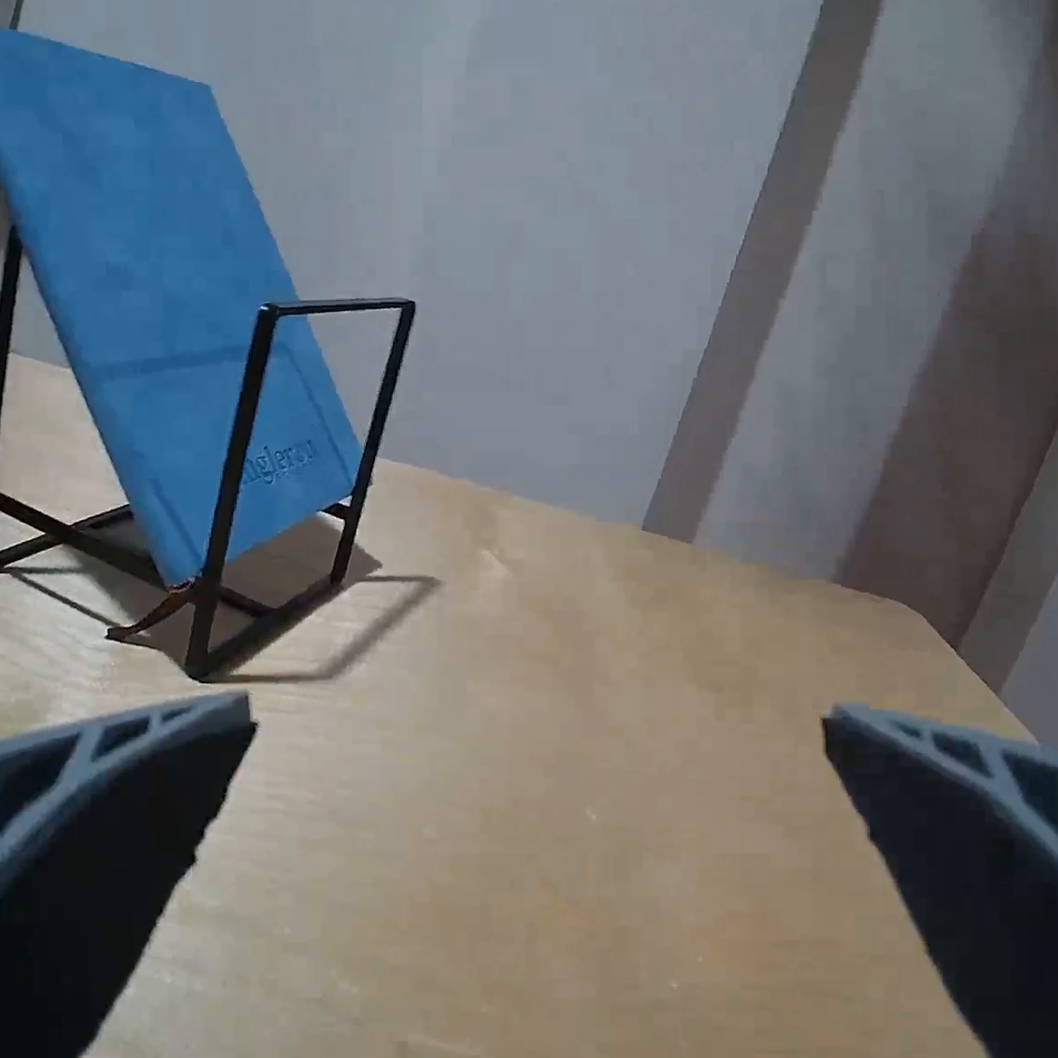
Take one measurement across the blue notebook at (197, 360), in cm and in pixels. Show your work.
Actual size ~ 21.5 cm
Edges: (61, 43), (273, 537)
Size in the image = sqrt((273 - 61)**2 + (537 - 43)**2) = 538 px
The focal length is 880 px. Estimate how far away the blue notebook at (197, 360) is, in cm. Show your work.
Distance = focal length * actual size / size in the image = 880 * 21.5 / 538 = 35.2 cm
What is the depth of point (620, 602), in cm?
50.0
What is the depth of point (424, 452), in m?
1.459
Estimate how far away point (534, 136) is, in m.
1.327
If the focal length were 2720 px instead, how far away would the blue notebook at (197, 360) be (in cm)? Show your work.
Distance = focal length * actual size / size in the image = 2720 * 21.5 / 538 = 108.7 cm
